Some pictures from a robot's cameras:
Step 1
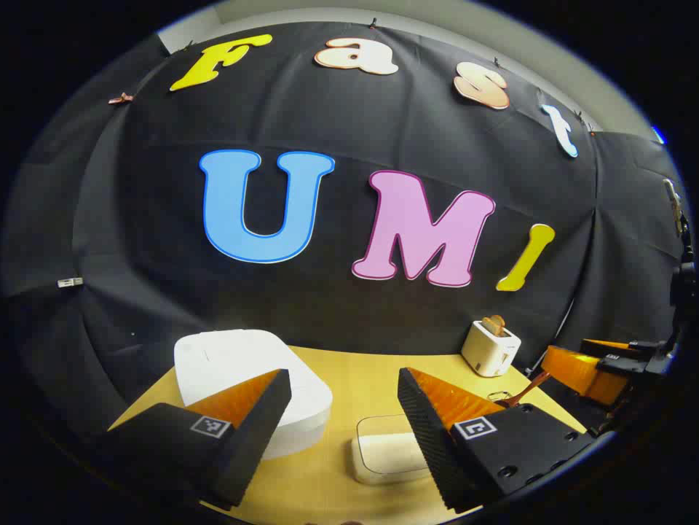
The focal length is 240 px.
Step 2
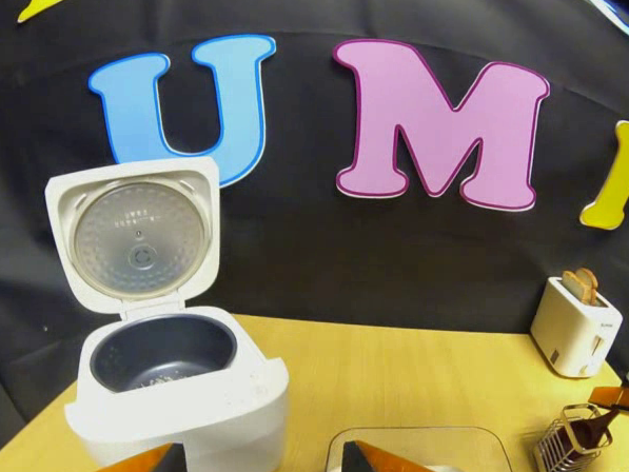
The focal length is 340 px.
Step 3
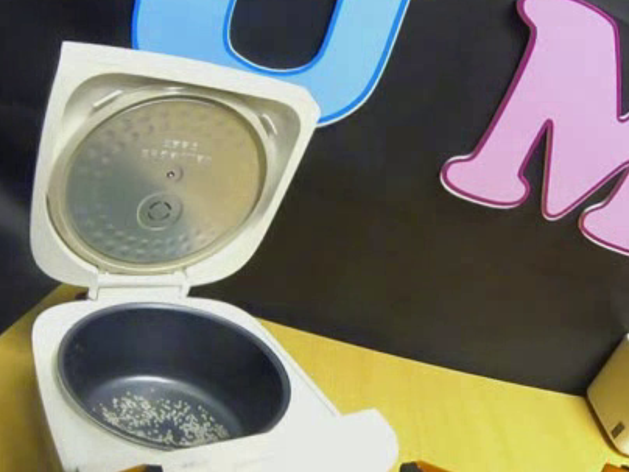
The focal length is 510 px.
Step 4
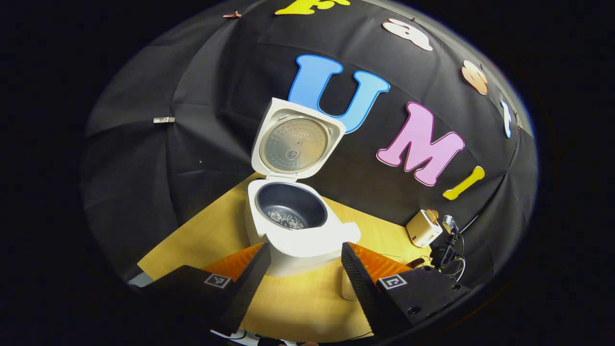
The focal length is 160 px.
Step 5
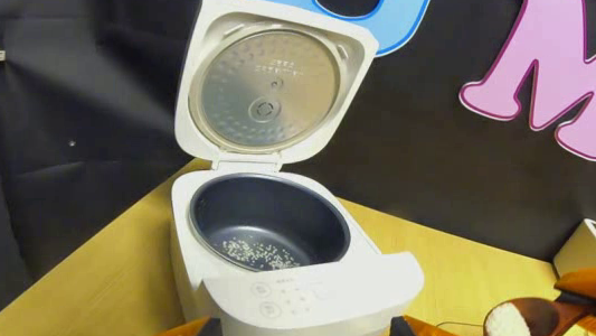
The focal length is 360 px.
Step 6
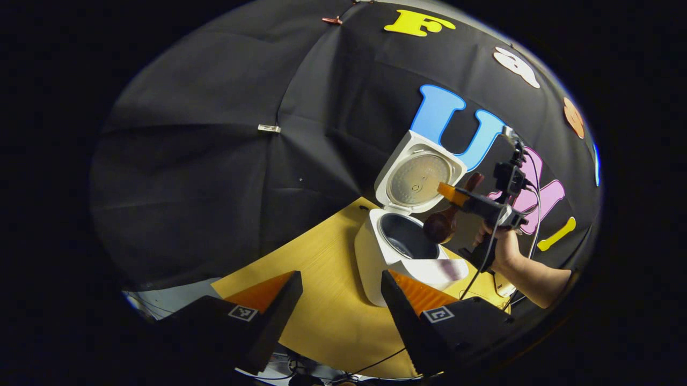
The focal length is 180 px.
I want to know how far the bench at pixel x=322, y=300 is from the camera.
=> Looking through the camera, the bench at pixel x=322, y=300 is about 32 centimetres away.
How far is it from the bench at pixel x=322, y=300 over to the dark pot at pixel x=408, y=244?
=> The distance from the bench at pixel x=322, y=300 to the dark pot at pixel x=408, y=244 is 35 centimetres.
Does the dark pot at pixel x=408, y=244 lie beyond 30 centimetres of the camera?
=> Yes.
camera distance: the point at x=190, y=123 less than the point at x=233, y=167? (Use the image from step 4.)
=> Yes.
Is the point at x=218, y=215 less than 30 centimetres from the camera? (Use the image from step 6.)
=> No.
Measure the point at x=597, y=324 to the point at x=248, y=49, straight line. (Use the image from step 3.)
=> Measured point to point, the point at x=597, y=324 and the point at x=248, y=49 are 68 centimetres apart.
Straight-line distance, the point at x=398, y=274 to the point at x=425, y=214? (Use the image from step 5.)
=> The point at x=425, y=214 lies at a distance from the point at x=398, y=274 of about 45 centimetres.
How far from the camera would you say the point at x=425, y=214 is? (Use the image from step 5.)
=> In camera coordinates, the point at x=425, y=214 has a depth of 74 centimetres.
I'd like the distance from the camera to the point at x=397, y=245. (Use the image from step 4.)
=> The photo places the point at x=397, y=245 at a depth of 60 centimetres.
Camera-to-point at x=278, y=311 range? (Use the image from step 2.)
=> Relative to the camera, the point at x=278, y=311 sits at a depth of 71 centimetres.
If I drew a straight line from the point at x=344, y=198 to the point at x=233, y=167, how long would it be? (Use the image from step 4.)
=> Measured point to point, the point at x=344, y=198 and the point at x=233, y=167 are 61 centimetres apart.
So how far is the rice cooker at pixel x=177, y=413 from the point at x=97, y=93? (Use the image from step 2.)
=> The rice cooker at pixel x=177, y=413 and the point at x=97, y=93 are 62 centimetres apart.
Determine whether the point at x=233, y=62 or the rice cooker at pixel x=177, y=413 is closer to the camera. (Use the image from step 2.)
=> Looking at the point at x=233, y=62 and the rice cooker at pixel x=177, y=413, what sits nearer the lens is the rice cooker at pixel x=177, y=413.
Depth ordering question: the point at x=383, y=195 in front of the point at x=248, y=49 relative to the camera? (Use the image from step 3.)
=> No.
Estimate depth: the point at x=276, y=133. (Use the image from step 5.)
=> By my estimate, the point at x=276, y=133 is 51 centimetres from the camera.
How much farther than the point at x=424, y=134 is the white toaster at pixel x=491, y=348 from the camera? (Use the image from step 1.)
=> The range offset of the white toaster at pixel x=491, y=348 beyond the point at x=424, y=134 is 10 centimetres.
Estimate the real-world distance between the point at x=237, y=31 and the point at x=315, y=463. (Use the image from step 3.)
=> Taking depth into account, the point at x=237, y=31 and the point at x=315, y=463 are 48 centimetres apart.
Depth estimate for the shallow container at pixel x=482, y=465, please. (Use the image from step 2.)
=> The camera's distance to the shallow container at pixel x=482, y=465 comes out to 33 centimetres.
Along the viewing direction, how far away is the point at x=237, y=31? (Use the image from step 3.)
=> The estimated depth of the point at x=237, y=31 from the camera is 50 centimetres.
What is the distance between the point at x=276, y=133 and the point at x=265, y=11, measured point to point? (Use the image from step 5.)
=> Going straight from the point at x=276, y=133 to the point at x=265, y=11 covers 20 centimetres.
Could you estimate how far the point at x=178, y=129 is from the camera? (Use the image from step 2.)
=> By my estimate, the point at x=178, y=129 is 52 centimetres from the camera.
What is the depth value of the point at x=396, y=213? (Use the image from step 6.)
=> Along the camera's viewing axis, the point at x=396, y=213 is 52 centimetres out.
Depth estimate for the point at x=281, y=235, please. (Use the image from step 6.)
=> The point at x=281, y=235 appears at a camera distance of 92 centimetres.
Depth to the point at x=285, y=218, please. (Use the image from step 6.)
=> The range from the camera to the point at x=285, y=218 is 88 centimetres.
